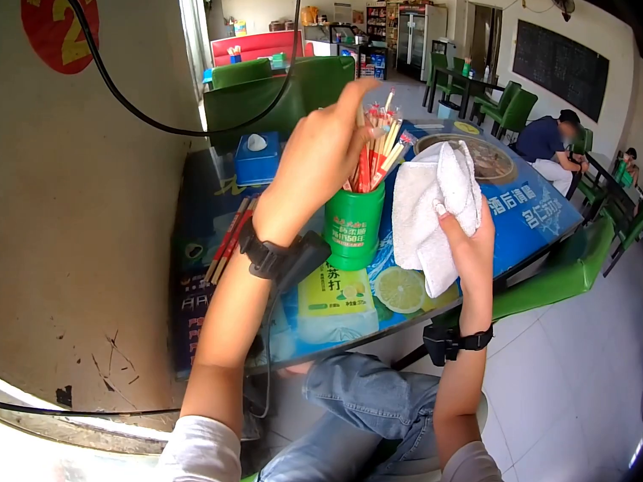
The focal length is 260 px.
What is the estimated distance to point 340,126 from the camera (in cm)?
20.2

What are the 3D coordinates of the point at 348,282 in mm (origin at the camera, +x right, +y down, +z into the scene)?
(45, 67, 424)

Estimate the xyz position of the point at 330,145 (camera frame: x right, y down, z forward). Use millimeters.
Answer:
(8, -78, 206)

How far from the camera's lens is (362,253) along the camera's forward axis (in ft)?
1.38

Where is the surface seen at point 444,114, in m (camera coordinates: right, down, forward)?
(1.735, -1.737, 3.031)

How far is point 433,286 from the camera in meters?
0.30

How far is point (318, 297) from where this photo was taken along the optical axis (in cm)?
40.6

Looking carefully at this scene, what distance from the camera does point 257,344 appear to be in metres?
0.35

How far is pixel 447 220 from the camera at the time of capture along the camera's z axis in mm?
284

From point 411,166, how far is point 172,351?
43.7cm

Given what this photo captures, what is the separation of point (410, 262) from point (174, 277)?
396mm

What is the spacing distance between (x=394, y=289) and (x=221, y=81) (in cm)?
164.2

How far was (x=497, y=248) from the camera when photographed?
0.48 metres

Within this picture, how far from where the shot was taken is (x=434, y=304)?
39.2cm

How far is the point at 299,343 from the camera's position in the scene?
0.35 m
